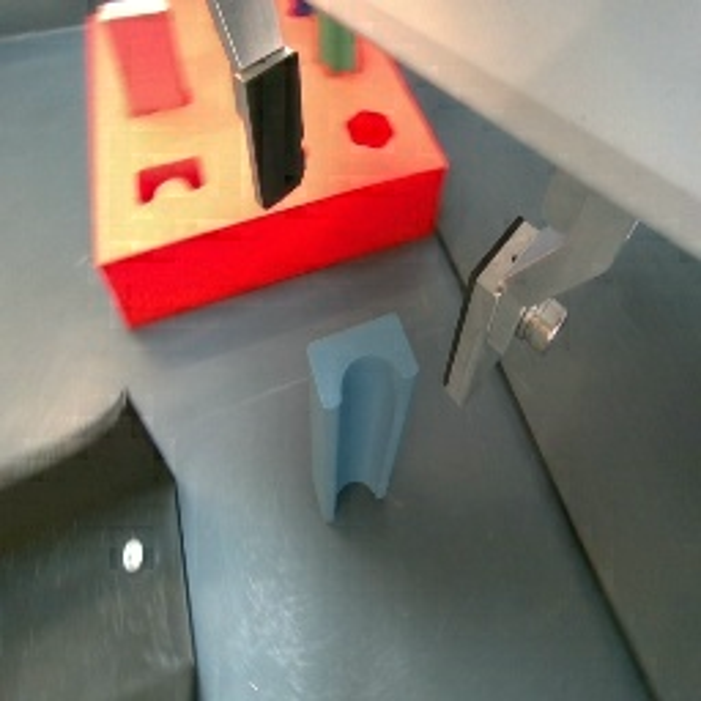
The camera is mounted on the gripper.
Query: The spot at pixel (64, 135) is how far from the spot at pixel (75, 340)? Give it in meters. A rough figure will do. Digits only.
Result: 0.18
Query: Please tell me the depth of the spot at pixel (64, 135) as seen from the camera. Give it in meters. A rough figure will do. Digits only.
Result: 0.37
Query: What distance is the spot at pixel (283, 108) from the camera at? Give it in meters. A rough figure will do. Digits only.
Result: 0.14
